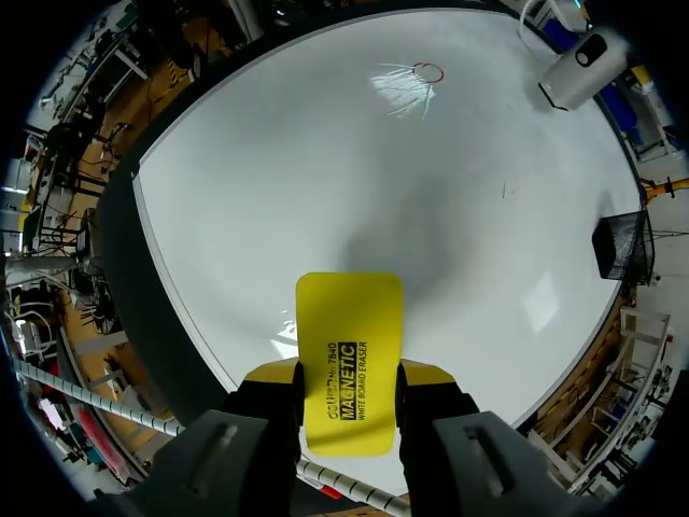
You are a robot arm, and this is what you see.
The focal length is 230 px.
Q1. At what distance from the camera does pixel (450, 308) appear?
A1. approximately 179 mm

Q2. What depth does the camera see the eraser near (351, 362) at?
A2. approximately 91 mm

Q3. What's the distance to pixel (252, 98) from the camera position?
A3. approximately 185 mm

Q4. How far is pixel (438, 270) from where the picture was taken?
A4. approximately 179 mm

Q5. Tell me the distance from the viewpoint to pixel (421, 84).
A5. approximately 179 mm

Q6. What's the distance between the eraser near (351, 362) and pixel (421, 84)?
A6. approximately 262 mm

